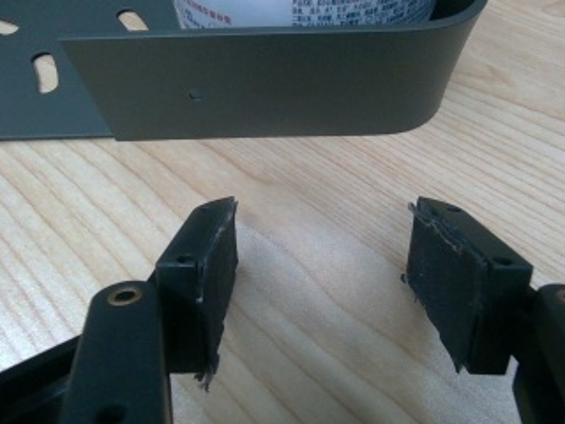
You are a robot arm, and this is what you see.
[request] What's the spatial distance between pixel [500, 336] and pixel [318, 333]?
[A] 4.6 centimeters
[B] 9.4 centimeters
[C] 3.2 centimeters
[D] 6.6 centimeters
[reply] [A]
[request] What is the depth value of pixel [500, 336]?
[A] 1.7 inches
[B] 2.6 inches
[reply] [B]
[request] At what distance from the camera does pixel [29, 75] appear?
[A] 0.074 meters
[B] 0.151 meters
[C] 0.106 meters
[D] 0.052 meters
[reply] [B]
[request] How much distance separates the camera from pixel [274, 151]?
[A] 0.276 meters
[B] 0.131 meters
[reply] [B]
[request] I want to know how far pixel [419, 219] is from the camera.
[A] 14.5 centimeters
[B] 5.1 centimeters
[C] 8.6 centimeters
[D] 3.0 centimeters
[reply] [C]
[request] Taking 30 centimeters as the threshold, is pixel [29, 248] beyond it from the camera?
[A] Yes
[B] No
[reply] [B]
